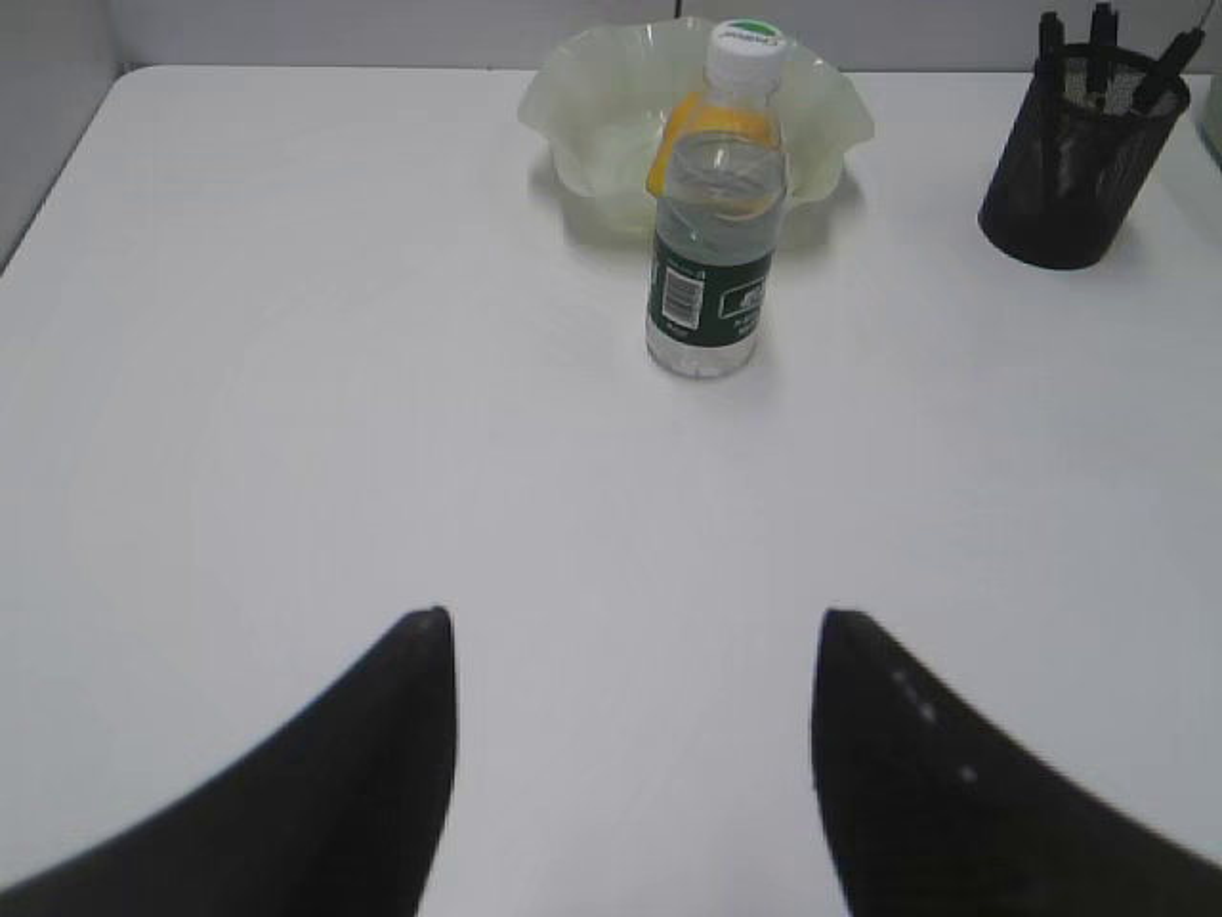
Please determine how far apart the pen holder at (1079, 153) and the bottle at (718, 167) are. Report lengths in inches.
About 9.2 inches
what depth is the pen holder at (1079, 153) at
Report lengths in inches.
About 20.1 inches
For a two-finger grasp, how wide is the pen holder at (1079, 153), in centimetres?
About 7.5 centimetres
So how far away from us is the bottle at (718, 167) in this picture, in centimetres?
About 40.7 centimetres
